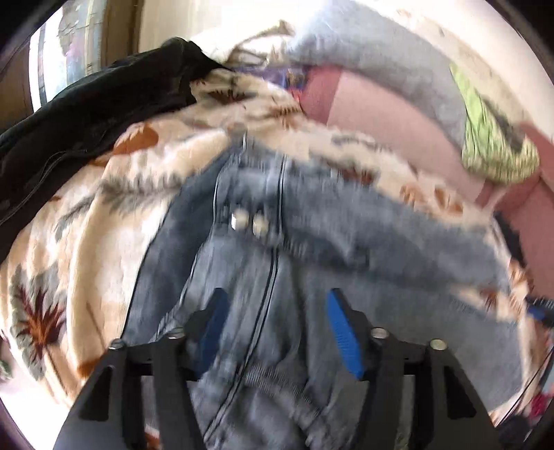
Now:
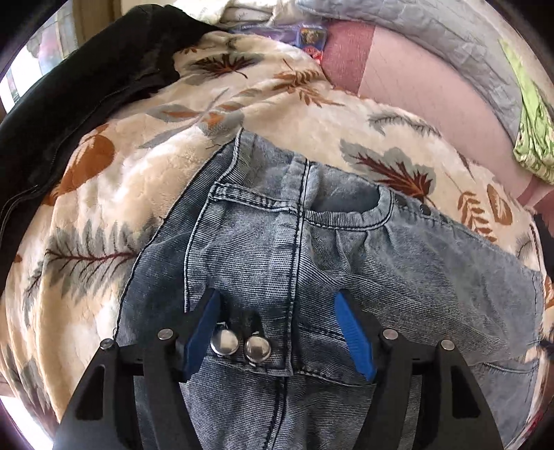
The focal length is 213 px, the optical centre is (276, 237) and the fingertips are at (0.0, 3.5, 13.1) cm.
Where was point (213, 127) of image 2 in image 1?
[230, 132]
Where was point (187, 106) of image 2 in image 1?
[206, 122]
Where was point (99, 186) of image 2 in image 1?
[148, 155]
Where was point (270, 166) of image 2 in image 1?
[265, 155]
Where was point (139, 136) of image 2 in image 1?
[174, 133]
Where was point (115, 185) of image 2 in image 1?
[161, 157]
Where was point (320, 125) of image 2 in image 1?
[296, 141]
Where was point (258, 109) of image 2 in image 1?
[255, 127]
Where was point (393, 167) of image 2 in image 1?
[346, 167]
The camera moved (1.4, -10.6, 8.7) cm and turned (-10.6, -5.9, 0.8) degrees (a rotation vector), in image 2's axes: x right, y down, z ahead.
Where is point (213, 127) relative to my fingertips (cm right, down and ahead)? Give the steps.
In image 1: (230, 132)
Lens distortion: too large to triangulate
Depth by eye ≈ 16.8 cm
Right of the camera ≈ -5.6 cm
Down from the camera ≈ -10.0 cm
From the fingertips = (right, down, depth) − fingertips = (-5.6, -10.0, 16.8) − (0.0, 3.5, 13.1) = (-5.6, -13.5, 3.7) cm
If I closed now, would that point be between the fingertips? no
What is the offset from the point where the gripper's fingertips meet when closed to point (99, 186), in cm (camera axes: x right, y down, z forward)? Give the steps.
In image 1: (148, 155)
Lens distortion: too large to triangulate
Depth by eye ≈ 14.8 cm
Right of the camera ≈ -17.1 cm
Down from the camera ≈ -5.0 cm
From the fingertips = (right, down, depth) − fingertips = (-17.1, -5.0, 14.8) − (0.0, 3.5, 13.1) = (-17.1, -8.5, 1.7) cm
If I closed now, would that point be between the fingertips? no
